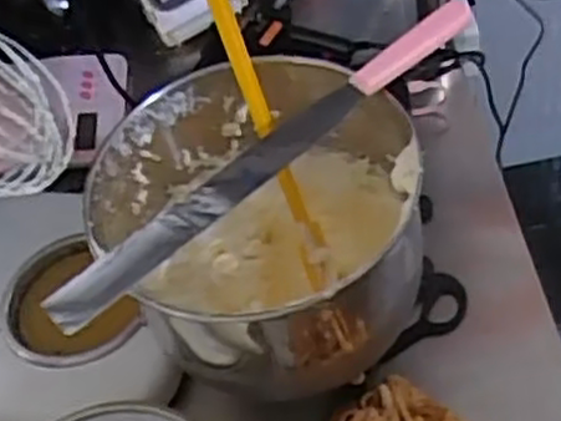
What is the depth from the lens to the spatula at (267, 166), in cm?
58.7
